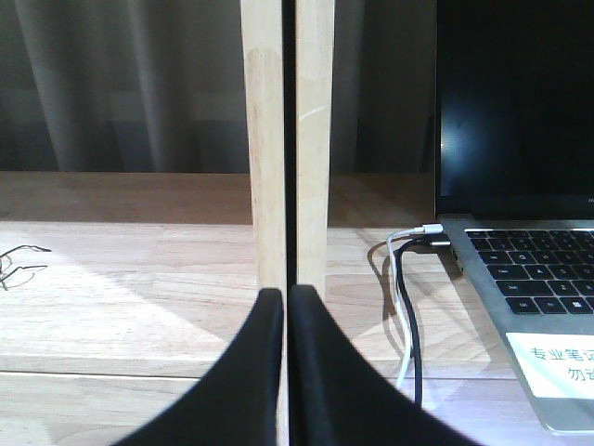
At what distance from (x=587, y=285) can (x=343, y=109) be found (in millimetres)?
348

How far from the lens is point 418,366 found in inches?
11.80

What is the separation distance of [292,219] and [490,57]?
31.1 cm

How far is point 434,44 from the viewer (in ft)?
1.426

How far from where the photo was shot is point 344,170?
2.084 feet

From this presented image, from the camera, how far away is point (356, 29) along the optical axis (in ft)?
1.803

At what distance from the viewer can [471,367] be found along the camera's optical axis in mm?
307

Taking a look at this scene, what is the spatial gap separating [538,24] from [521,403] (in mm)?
329

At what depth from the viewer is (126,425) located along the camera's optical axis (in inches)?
13.47

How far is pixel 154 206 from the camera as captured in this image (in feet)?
1.606

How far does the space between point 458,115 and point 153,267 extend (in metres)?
0.312

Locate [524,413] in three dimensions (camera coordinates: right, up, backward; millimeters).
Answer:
(165, -144, -317)

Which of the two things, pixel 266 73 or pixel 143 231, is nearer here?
pixel 266 73

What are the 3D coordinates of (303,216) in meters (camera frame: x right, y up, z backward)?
(0.009, -0.006, -0.227)

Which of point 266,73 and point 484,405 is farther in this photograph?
point 484,405

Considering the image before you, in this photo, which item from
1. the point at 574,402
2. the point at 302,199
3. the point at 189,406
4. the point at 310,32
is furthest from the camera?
the point at 574,402

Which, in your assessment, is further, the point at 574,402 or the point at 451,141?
the point at 451,141

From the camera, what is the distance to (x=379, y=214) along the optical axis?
474 mm

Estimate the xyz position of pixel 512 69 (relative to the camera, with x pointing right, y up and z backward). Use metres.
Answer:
(0.212, 0.126, -0.430)

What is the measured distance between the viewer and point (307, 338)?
0.291 ft

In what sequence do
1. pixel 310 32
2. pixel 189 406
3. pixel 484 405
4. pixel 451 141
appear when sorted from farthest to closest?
1. pixel 451 141
2. pixel 484 405
3. pixel 310 32
4. pixel 189 406

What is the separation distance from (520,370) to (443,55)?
28.3 centimetres

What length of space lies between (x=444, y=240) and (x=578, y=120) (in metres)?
0.178
